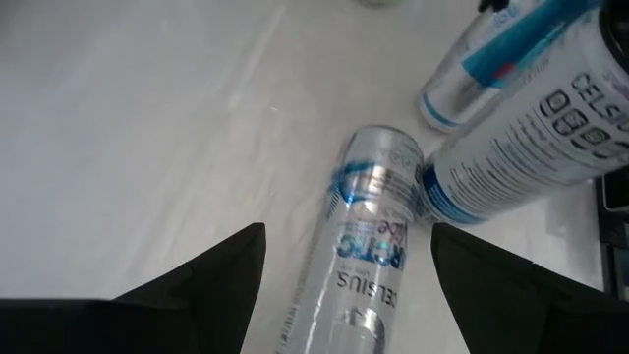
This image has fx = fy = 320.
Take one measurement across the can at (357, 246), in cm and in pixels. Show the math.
True size ~ 5.1 cm
Opposite edges: (314, 235), (404, 259)
Size in the image = sqrt((404 - 314)**2 + (259 - 235)**2) = 93 px
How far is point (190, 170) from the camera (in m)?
0.221
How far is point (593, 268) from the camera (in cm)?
24.9
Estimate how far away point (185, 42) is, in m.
0.261
